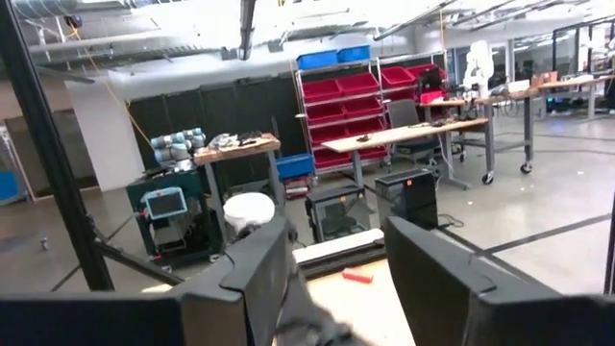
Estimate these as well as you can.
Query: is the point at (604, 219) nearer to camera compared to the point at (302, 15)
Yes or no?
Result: yes
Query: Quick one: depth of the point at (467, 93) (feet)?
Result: 11.3
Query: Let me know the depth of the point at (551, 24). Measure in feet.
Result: 16.6
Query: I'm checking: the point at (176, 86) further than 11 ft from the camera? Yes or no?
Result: yes
